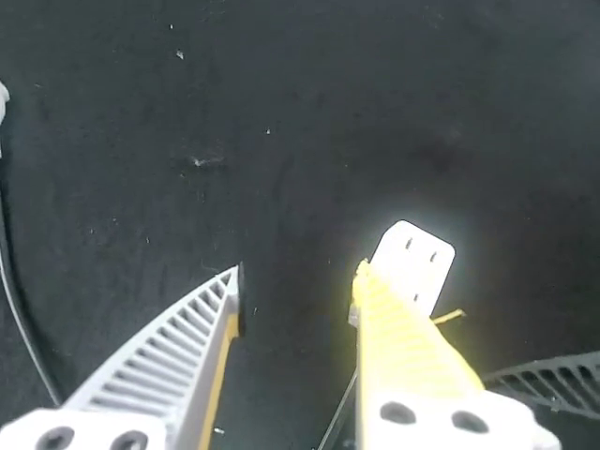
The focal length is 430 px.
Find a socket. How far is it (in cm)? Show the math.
Location: (412, 262)
Edge pixels: (377, 247), (443, 282)
Size in pixels = √((443 − 377)² + (282 − 247)²) = 75 px
True size ≈ 3.1 cm
Depth = focal length × true size / size in pixels = 430 × 3.1 / 75 = 17.8 cm
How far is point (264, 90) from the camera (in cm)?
23.7
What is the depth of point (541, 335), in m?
0.195
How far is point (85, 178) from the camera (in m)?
0.204
